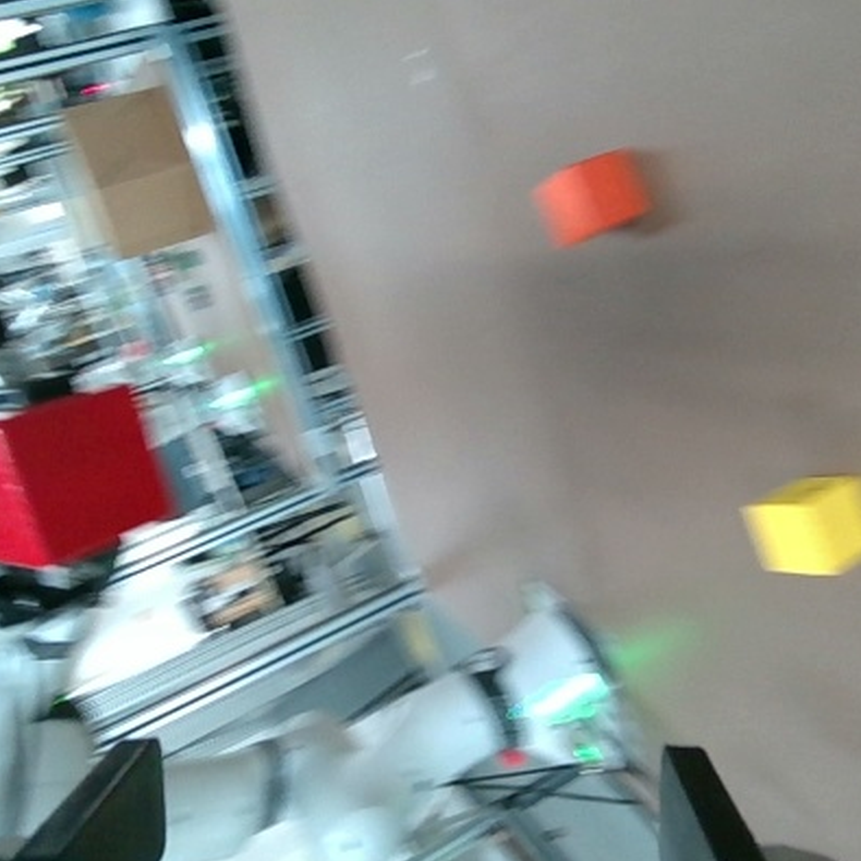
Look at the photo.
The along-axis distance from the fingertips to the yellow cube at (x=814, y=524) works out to 35.6 centimeters.
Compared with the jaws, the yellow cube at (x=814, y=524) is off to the right.
